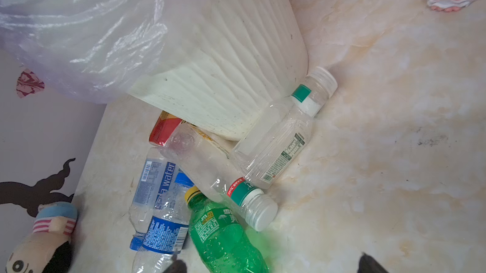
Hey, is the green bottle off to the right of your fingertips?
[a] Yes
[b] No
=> b
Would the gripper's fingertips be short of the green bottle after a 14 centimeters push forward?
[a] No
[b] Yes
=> a
